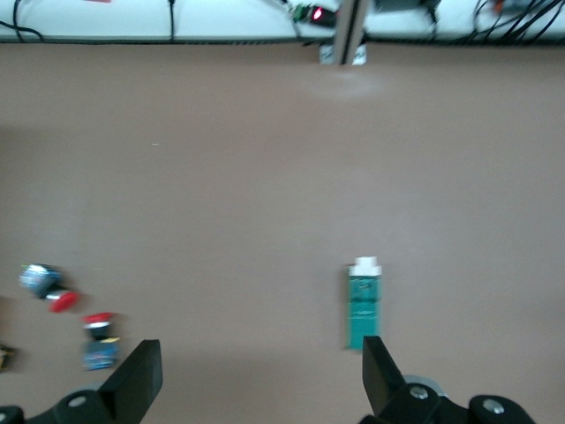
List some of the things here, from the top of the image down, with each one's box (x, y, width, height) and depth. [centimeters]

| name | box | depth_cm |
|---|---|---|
| blue bottle with red cap | [19, 264, 60, 49] | 51.9 |
| blue bottle with red cap | [82, 312, 37, 58] | 49.9 |

